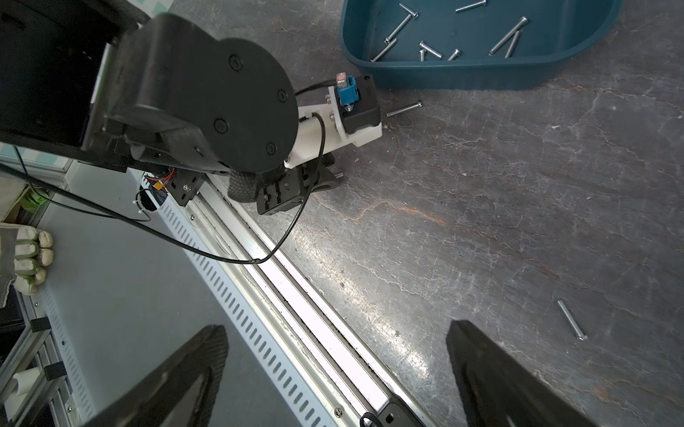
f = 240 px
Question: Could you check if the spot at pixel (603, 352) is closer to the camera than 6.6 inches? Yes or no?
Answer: No.

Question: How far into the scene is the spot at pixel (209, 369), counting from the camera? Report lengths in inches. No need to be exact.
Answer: 3

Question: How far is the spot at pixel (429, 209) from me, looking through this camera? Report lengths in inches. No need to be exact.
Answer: 11

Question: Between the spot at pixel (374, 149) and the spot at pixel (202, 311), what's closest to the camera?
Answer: spot at pixel (374, 149)

